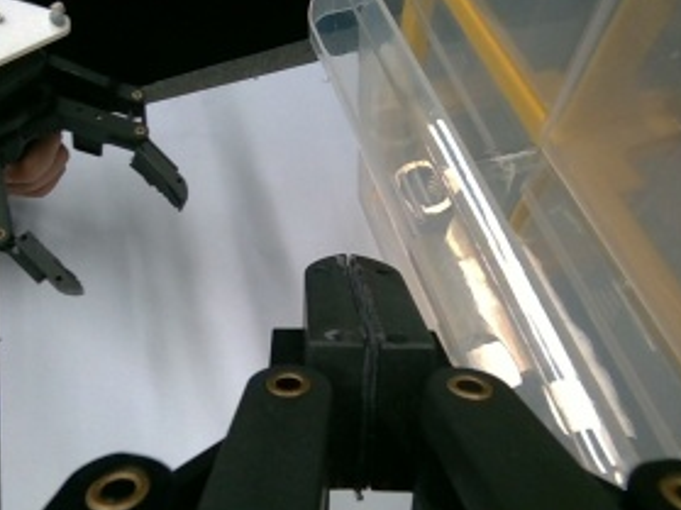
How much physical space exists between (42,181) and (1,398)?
15.7 cm

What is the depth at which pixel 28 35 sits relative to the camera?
22.3 centimetres

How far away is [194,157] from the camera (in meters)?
0.458

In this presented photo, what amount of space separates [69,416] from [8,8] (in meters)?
0.256

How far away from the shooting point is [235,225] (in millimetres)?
427

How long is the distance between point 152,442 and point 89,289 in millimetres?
131

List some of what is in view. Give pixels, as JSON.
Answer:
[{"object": "small metal ring", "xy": [418, 186]}]

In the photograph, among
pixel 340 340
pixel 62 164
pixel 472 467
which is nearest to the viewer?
pixel 472 467

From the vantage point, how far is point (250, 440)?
0.060 m

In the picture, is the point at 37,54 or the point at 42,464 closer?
the point at 37,54

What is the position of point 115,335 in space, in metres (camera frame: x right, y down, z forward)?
(-0.165, 0.059, 0.377)

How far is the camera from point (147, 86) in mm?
1248

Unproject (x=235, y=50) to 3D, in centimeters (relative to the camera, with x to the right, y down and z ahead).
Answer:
(-25.5, -49.6, 126.9)

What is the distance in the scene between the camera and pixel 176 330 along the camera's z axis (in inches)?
15.05

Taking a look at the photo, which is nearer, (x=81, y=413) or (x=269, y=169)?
(x=81, y=413)

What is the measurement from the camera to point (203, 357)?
37.3cm

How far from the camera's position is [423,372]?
0.267ft

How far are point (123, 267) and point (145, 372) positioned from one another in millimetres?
89
